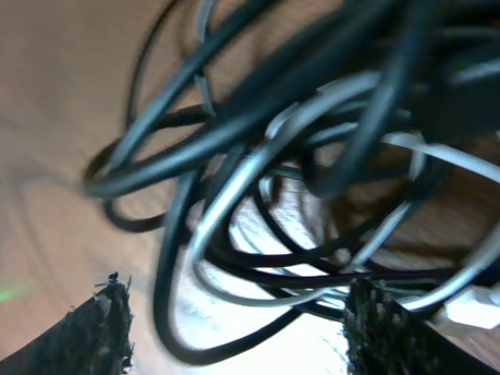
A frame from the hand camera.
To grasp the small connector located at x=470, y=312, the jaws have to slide right.
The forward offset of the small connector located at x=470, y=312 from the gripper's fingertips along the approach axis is 0.8in.
